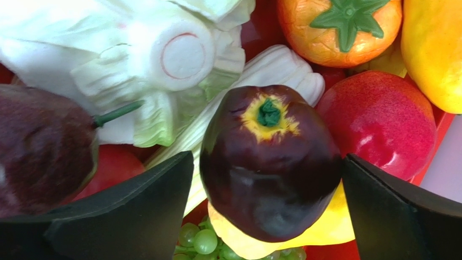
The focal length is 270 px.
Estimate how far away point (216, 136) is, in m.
0.122
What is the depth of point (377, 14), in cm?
15.7
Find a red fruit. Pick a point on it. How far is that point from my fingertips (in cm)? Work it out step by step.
Where the fingertips would meet: pixel (265, 157), depth ≈ 14.9 cm
Red fruit: pixel (375, 110), depth ≈ 15.3 cm
Ahead = object depth - fingertip depth = 15.3 - 14.9 = 0.4 cm
Right of the fingertips ≈ 6.3 cm
Down from the fingertips ≈ -2.6 cm
Distance = √(ahead² + right² + down²) = √(0.4² + 6.3² + (-2.6)²) = 6.8 cm
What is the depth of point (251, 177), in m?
0.115
